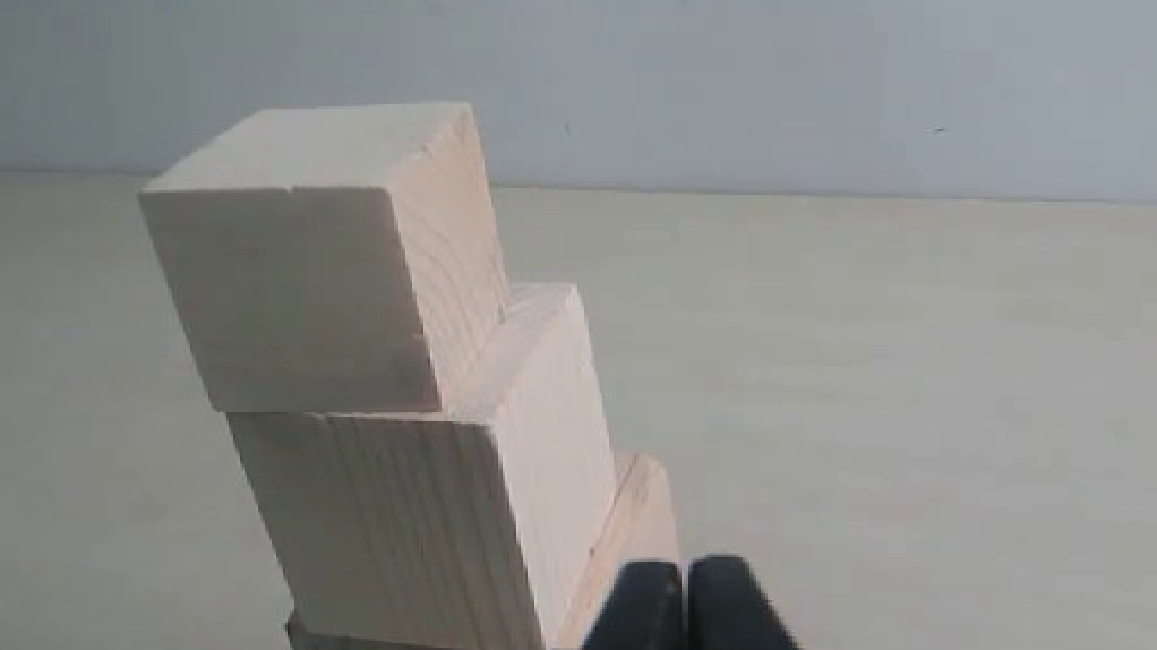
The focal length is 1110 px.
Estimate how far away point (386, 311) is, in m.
0.167
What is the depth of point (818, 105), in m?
0.666
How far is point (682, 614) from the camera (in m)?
0.103
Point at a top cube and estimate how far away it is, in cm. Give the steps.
Location: (324, 238)
Edge pixels: (164, 266), (501, 253)
Span in pixels = √((501 − 164)² + (266 − 253)²) = 337 px
True span ≈ 5.4 cm
Distance = focal length × true span ÷ span in pixels = 1110 × 5.4 ÷ 337 = 17.8 cm
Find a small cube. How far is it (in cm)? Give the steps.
Location: (422, 528)
Edge pixels: (282, 563), (607, 442)
Span in pixels = √((607 − 282)² + (563 − 442)²) = 347 px
True span ≈ 6.3 cm
Distance = focal length × true span ÷ span in pixels = 1110 × 6.3 ÷ 347 = 20.2 cm
